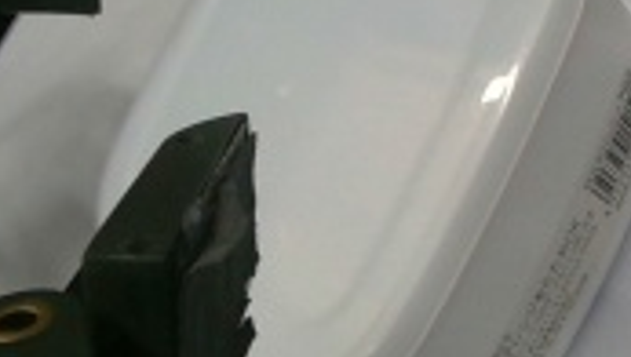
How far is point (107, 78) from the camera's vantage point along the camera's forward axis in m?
0.402

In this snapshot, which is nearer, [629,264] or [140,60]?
[629,264]

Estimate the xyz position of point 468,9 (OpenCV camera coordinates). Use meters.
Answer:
(0.030, -0.033, 0.150)

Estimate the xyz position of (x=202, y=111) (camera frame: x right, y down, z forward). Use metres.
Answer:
(-0.028, -0.017, 0.203)

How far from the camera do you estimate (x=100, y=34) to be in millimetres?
429

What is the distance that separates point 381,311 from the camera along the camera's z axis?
14.2 centimetres

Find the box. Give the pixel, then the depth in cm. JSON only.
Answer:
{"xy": [395, 92], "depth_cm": 15.6}

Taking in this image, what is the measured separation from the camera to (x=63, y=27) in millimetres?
469

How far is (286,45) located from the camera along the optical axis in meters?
0.188

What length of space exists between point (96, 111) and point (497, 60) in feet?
0.955

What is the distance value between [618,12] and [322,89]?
6.4cm

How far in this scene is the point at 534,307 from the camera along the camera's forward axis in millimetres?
161

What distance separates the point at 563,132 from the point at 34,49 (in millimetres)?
408

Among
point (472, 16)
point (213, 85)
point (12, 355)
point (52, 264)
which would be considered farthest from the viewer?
point (52, 264)

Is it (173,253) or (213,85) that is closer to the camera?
(173,253)

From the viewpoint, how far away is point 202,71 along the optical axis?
210mm

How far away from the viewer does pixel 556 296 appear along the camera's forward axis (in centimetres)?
16.4

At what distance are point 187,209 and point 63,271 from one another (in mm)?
296
